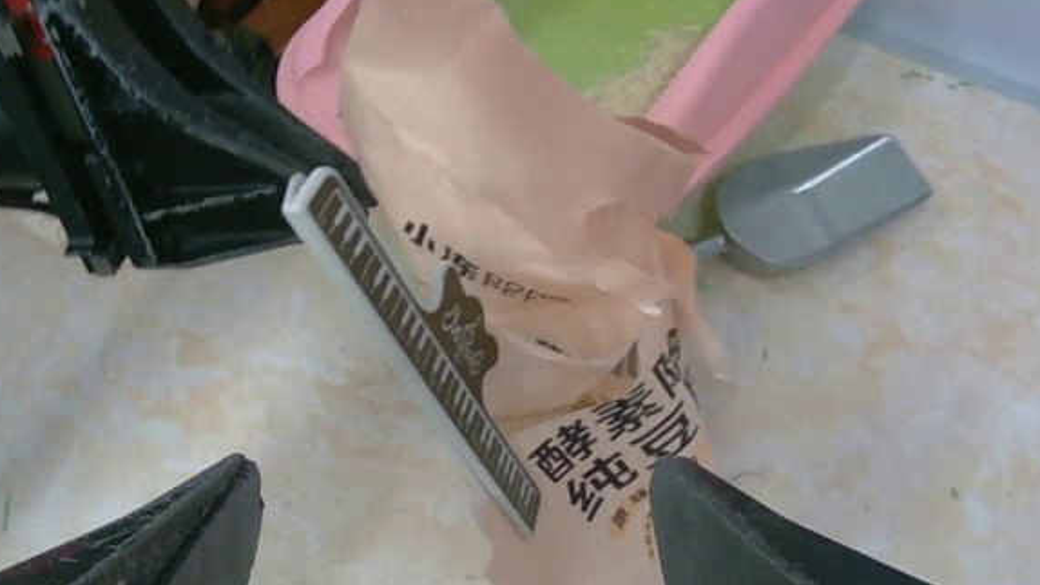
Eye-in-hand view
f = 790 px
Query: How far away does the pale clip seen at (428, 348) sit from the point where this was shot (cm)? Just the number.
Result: 22.5
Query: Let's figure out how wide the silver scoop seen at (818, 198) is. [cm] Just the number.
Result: 7.7
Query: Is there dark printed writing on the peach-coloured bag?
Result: Yes, there is.
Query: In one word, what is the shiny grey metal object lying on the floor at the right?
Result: Scoop
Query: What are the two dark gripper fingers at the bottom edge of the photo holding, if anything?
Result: Nothing, they are open.
